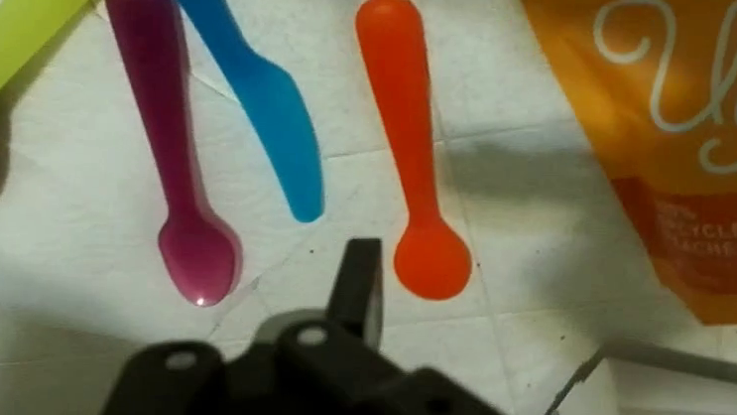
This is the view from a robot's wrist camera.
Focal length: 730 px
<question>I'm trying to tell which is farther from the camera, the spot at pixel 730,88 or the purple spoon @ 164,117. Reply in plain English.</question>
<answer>I think the purple spoon @ 164,117.</answer>
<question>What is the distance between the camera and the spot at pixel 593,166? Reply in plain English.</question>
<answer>Estimated at 0.278 m.</answer>
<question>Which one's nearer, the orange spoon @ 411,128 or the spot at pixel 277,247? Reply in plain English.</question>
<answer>The closer one is the orange spoon @ 411,128.</answer>
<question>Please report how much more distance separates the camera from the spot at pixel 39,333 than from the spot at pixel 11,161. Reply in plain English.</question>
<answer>It's 0.084 m deeper.</answer>
